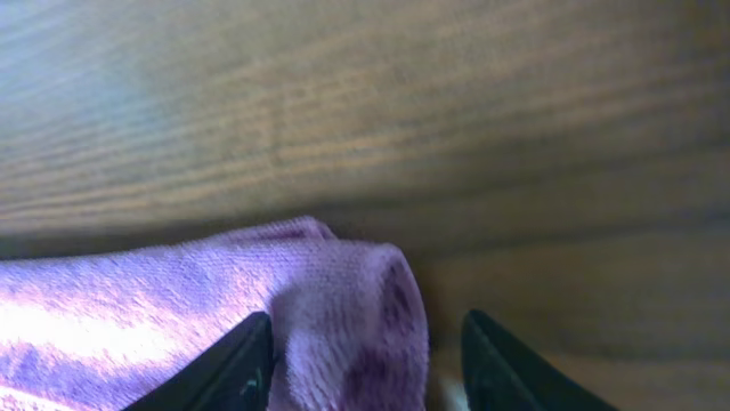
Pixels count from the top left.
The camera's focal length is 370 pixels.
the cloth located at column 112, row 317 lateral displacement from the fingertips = left 4 inches
